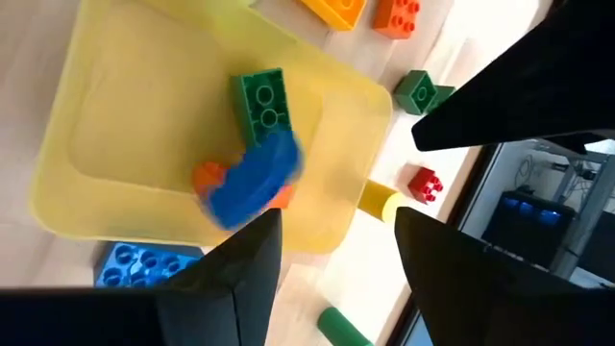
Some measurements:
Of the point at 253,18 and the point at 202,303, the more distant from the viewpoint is the point at 253,18.
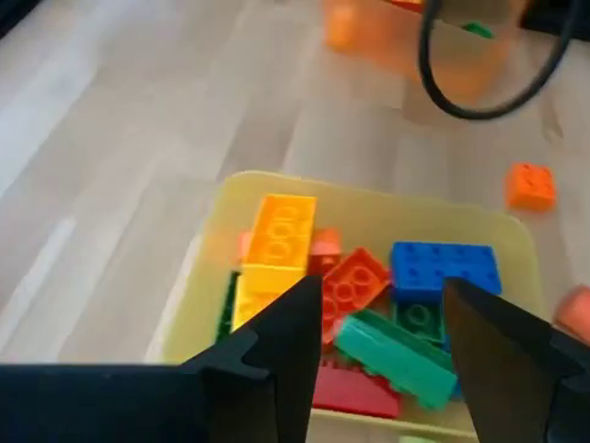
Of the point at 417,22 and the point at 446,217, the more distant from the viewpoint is the point at 417,22.
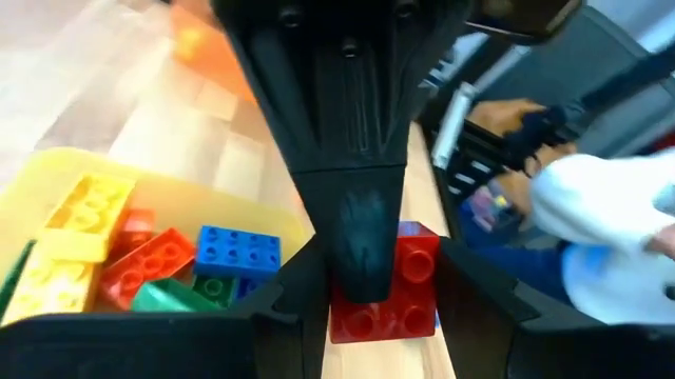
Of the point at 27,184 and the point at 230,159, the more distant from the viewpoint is the point at 230,159.
